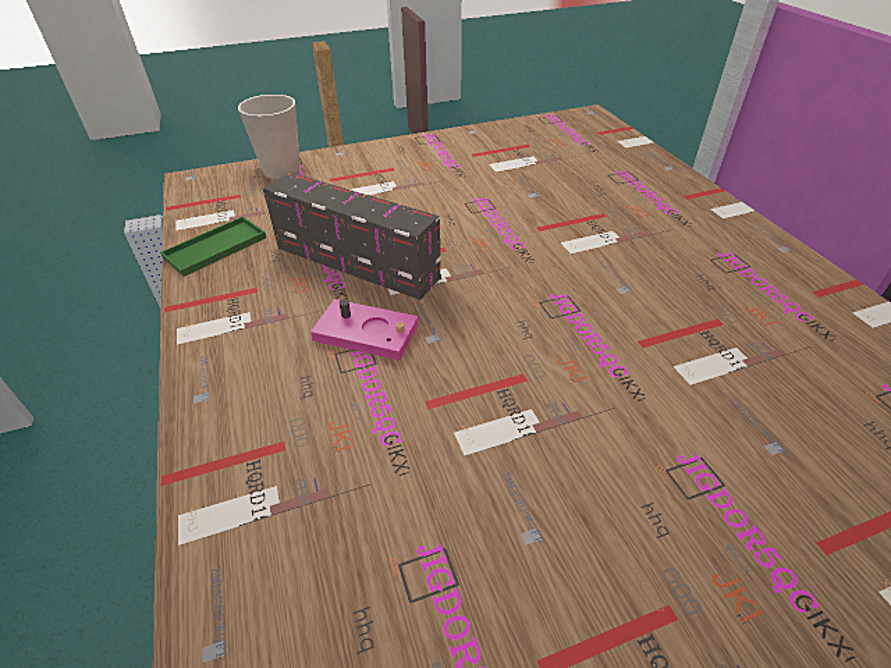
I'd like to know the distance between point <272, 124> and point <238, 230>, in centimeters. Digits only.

17.2

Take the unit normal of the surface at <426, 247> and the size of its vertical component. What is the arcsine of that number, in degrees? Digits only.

0

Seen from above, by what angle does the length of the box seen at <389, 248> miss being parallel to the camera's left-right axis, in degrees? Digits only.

30

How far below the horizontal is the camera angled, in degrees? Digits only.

43

